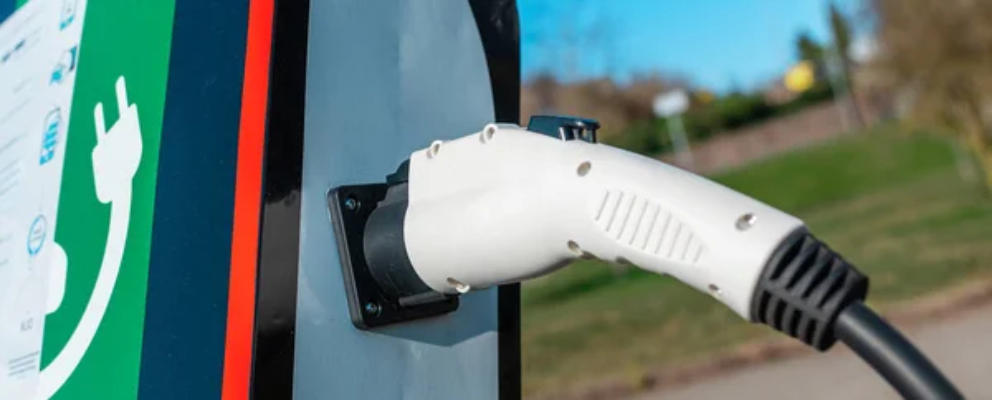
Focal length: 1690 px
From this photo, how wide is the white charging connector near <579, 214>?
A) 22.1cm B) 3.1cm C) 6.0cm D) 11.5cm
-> C)
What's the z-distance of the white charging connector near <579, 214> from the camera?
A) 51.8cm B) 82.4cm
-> B)
